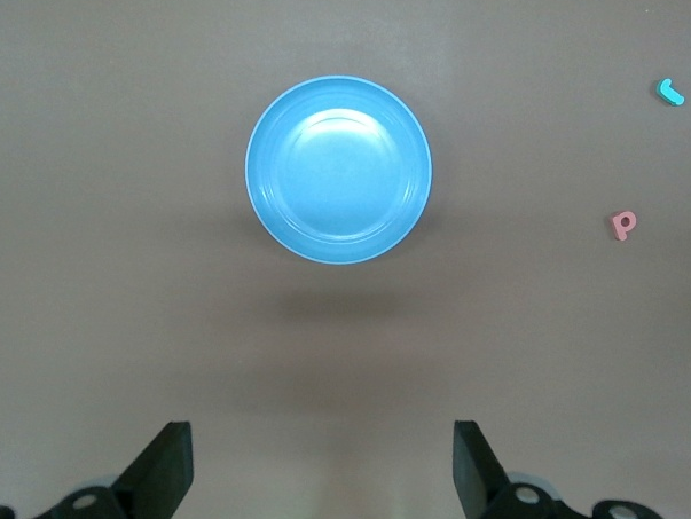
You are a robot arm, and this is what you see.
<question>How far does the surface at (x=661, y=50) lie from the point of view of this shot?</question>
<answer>Depth: 45.9cm.</answer>
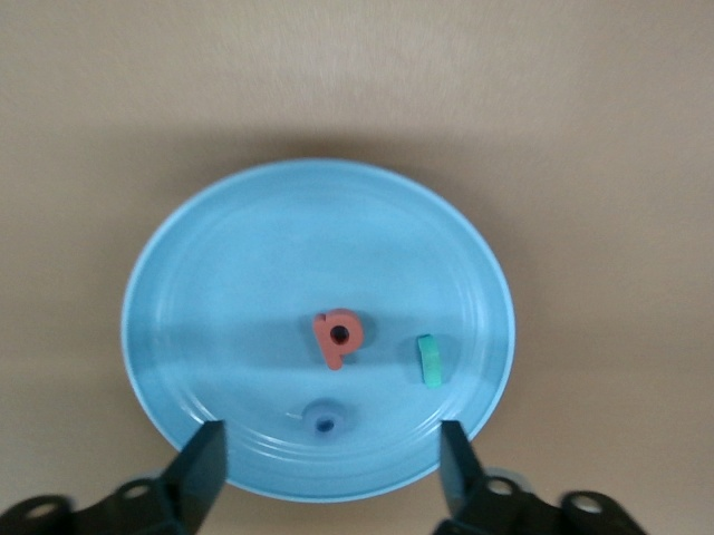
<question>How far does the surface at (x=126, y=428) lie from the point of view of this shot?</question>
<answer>Depth: 26.2cm.</answer>
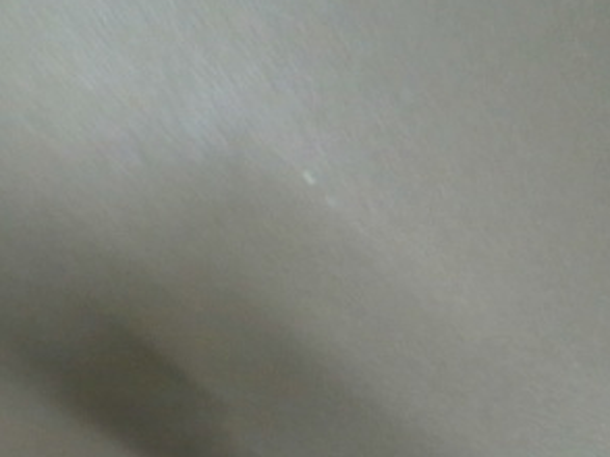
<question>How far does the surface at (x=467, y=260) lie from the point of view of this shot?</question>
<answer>Depth: 18.8cm.</answer>
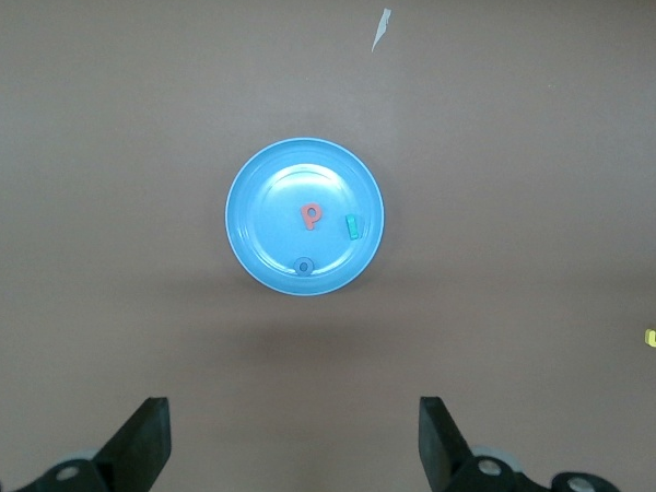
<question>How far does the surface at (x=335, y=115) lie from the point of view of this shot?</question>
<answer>Depth: 54.0cm.</answer>
